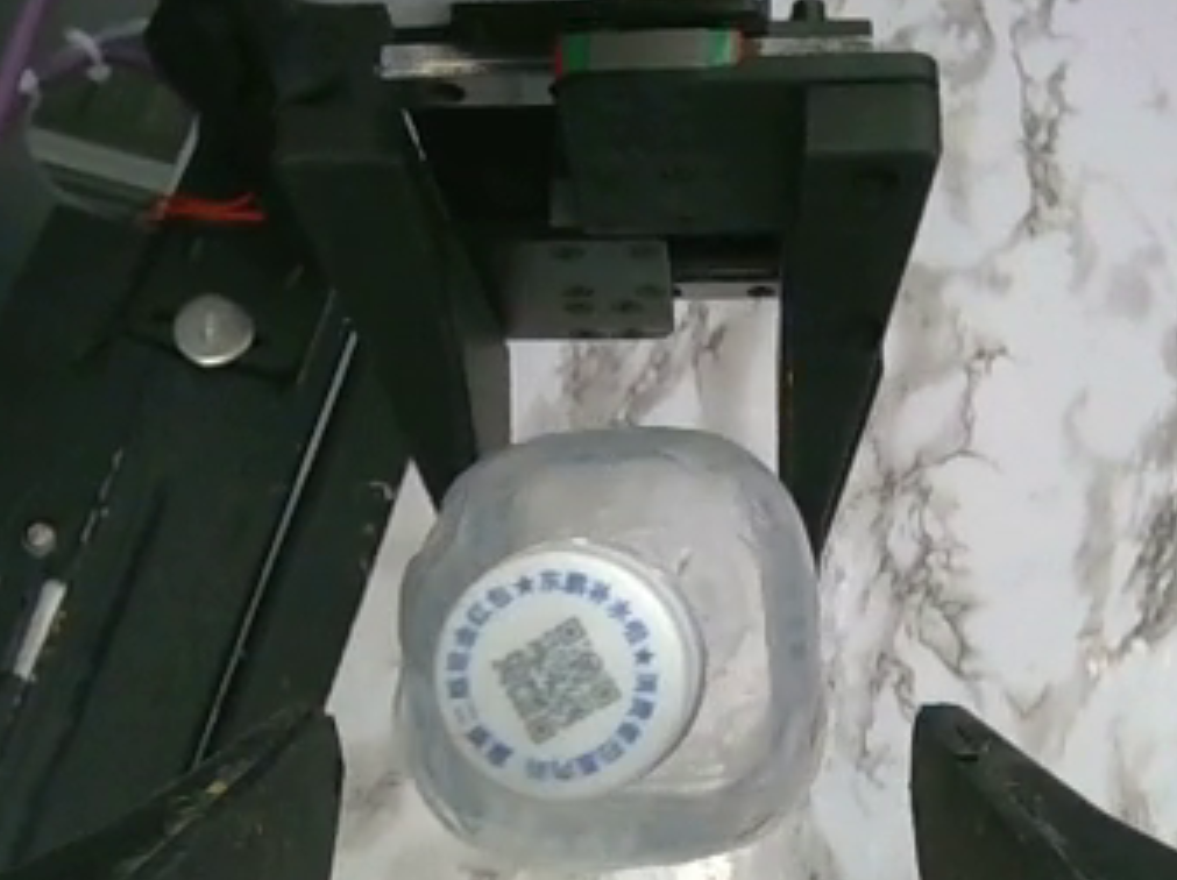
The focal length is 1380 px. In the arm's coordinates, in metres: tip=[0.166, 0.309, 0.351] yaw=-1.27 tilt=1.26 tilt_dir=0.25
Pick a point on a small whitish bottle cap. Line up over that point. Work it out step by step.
Small whitish bottle cap: at (571, 658)
Where the gripper would land: (614, 753)
Gap right in the image ≈ -0.005 m
Gap up in the image ≈ 0.010 m
Image right, in the arm's axes = (cos(yaw), sin(yaw)) = (cos(-1.27), sin(-1.27)) = (0.296, -0.955)
Image up, in the arm's axes = (-sin(yaw), cos(yaw)) = (0.955, 0.296)
Move = gap right * image right + gap up * image up = -0.005 * (0.296, -0.955) + 0.010 * (0.955, 0.296) = (0.008, 0.008) m
New position = tip + move = (0.166, 0.309) + (0.008, 0.008) = (0.174, 0.317) m
Length of the move = sqrt(0.008^2 + 0.008^2) = 0.011 m
Already lined up (within 0.02 m)? 0.011 < 0.02, so yes
